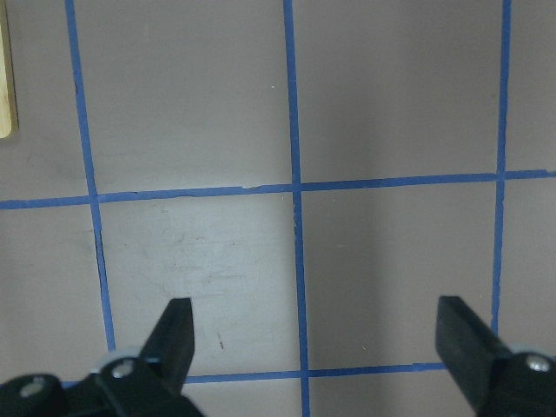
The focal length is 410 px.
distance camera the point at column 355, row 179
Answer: Estimated at 48.4 cm.
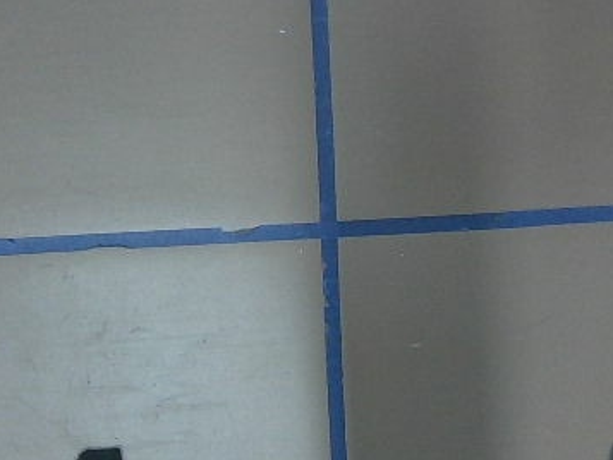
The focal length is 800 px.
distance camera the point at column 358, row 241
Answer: Estimated at 48.8 cm.
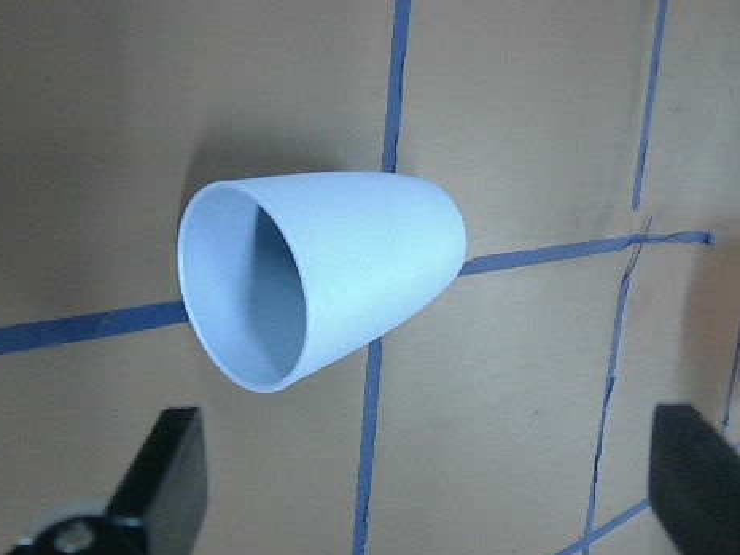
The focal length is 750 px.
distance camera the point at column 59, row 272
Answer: Estimated at 27.2 cm.
